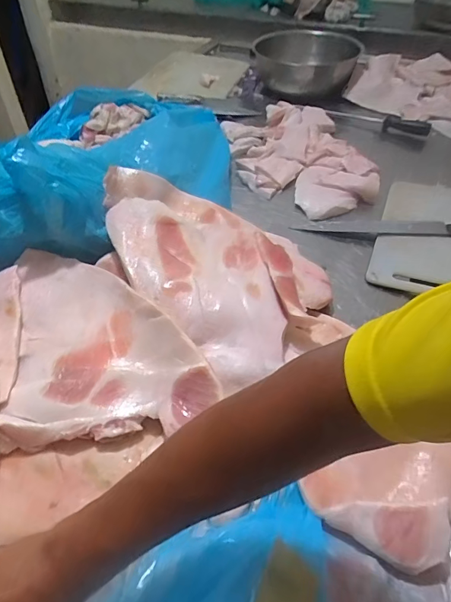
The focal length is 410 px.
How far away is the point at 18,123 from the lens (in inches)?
92.61

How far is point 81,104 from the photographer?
105.6 centimetres

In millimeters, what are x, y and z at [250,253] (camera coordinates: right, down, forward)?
(40, -75, 646)

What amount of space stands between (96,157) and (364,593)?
0.661m

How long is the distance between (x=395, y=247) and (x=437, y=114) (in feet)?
1.982

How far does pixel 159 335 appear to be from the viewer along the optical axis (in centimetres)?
54.1

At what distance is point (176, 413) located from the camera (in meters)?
0.504

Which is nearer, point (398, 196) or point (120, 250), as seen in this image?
point (120, 250)

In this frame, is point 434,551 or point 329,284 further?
point 329,284

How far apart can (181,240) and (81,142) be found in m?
0.594

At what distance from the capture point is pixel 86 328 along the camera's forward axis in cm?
56.3

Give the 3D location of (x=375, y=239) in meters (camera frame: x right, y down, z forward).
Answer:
(0.286, -0.117, 0.778)

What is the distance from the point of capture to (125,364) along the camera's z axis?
531 millimetres

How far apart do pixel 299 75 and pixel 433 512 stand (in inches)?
44.87

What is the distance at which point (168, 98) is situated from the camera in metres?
1.139

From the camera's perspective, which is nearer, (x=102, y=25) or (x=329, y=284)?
(x=329, y=284)

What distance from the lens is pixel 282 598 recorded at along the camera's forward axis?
34.2cm

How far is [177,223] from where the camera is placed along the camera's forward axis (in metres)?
0.640

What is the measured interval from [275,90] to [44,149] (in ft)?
2.907

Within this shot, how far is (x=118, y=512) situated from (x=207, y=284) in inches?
13.27

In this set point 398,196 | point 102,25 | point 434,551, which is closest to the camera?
point 434,551

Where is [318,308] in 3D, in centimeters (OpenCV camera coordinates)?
(14.2, 1.1, 62.5)

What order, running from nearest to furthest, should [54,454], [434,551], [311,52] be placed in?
1. [434,551]
2. [54,454]
3. [311,52]
